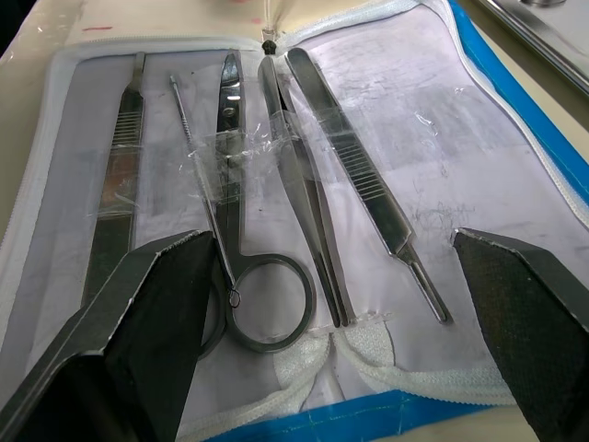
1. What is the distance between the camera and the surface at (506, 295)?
Roughly 75 mm from the viewpoint.
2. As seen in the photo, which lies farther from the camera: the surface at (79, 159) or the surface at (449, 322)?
Looks like the surface at (79, 159).
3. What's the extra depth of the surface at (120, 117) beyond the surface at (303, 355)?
By about 45 mm.
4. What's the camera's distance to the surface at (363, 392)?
The camera is 84 mm from the surface at (363, 392).
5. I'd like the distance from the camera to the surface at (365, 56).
150 mm or so.
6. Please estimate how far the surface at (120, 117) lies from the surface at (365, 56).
They're about 101 mm apart.
